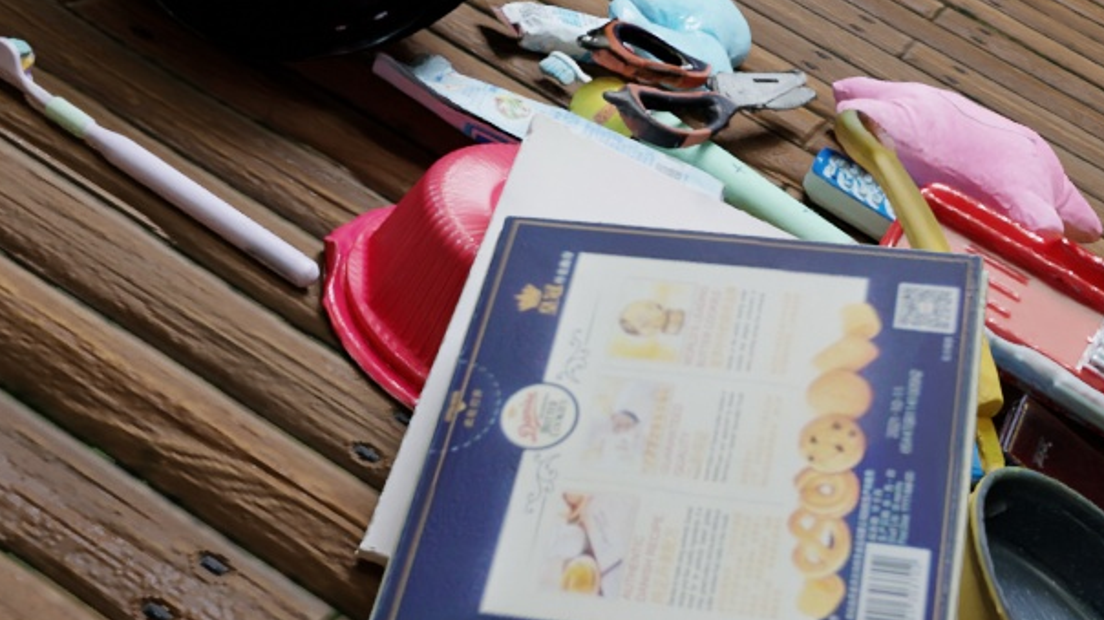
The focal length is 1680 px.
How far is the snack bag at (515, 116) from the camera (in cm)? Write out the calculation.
Opposite edges: (377, 56), (718, 198)
Actual size ~ 19.5 cm
Apparent size = sqrt((718 - 377)**2 + (198 - 56)**2) = 369 px
Depth = focal length * actual size / apparent size = 1680 * 19.5 / 369 = 88.8 cm
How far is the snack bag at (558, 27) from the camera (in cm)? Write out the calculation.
Opposite edges: (495, 6), (600, 27)
Actual size ~ 6.6 cm
Apparent size = sqrt((600 - 495)**2 + (27 - 6)**2) = 107 px
Depth = focal length * actual size / apparent size = 1680 * 6.6 / 107 = 103.6 cm
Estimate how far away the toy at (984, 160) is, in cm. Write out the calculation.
Opposite edges: (836, 107), (1098, 216)
Actual size ~ 17.9 cm
Apparent size = sqrt((1098 - 836)**2 + (216 - 107)**2) = 284 px
Depth = focal length * actual size / apparent size = 1680 * 17.9 / 284 = 105.9 cm
